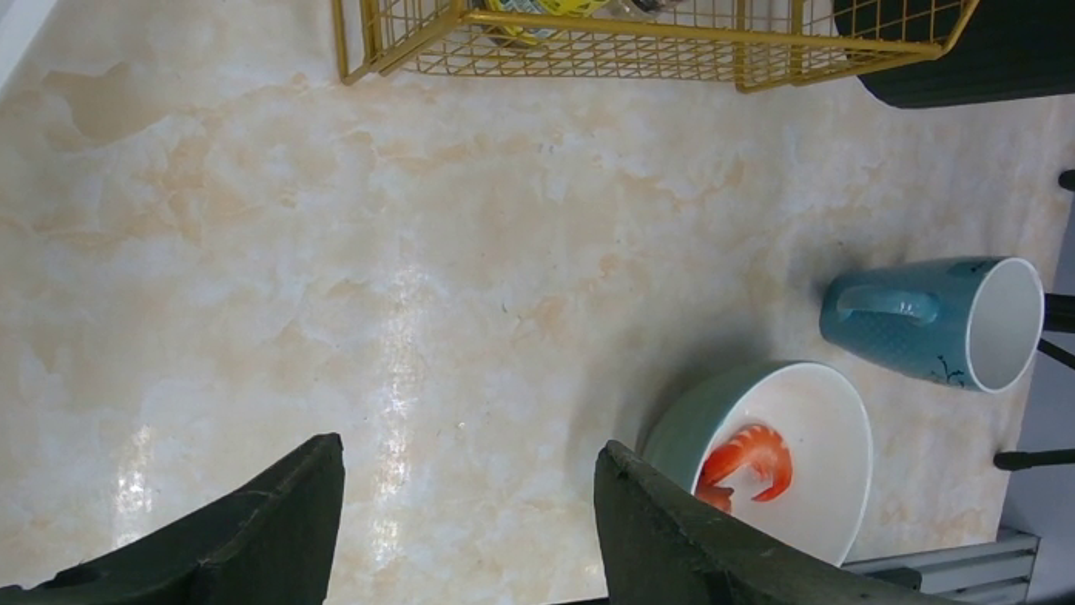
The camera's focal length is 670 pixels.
After a vertical flip of this frame, where would the teal mug appear: right or left?
=> Right.
With pixel x increasing to the right, is the teal mug's x-coordinate minus the image centre's x positive or negative?
=> Positive.
